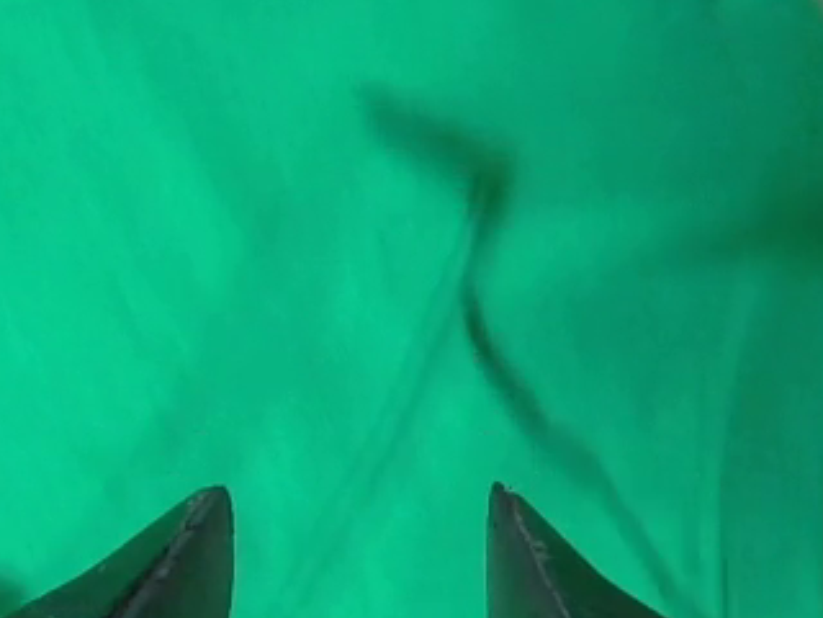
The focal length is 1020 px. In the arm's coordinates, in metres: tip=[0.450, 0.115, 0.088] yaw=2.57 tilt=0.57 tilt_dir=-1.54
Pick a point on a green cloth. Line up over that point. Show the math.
Green cloth: at (52, 155)
Spot straight below the gripper: (480, 353)
Gap right in the image ≈ -0.097 m
Gap up in the image ≈ 0.035 m
Image right, in the arm's axes = (cos(yaw), sin(yaw)) = (cos(2.57), sin(2.57)) = (-0.841, 0.541)
Image up, in the arm's axes = (-sin(yaw), cos(yaw)) = (-0.541, -0.841)
Move = gap right × image right + gap up × image up = -0.097 × (-0.841, 0.541) + 0.035 × (-0.541, -0.841) = (0.063, -0.082) m
New position = tip + move = (0.450, 0.115) + (0.063, -0.082) = (0.513, 0.033) m
Distance to move = √(0.063² + (-0.082)²) = 0.103 m
Lined up before moving (within 0.02 m)? 0.103 ≥ 0.02, so no
